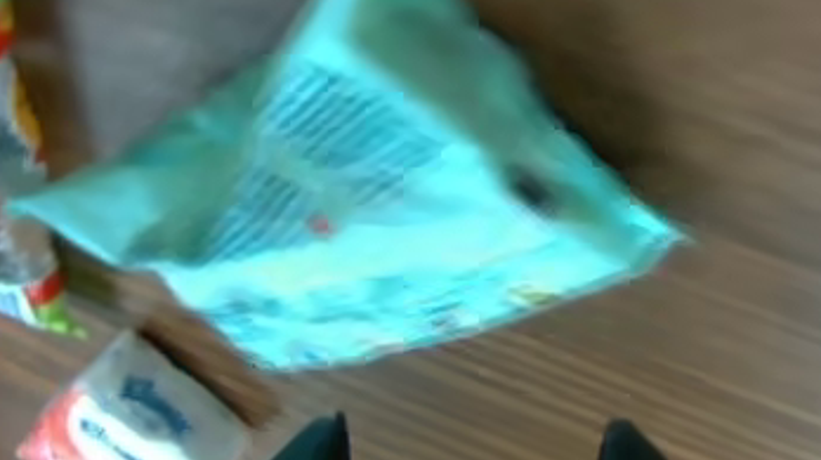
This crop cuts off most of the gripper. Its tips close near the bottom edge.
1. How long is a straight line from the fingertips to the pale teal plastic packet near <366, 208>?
I'd put it at 1.8 inches.
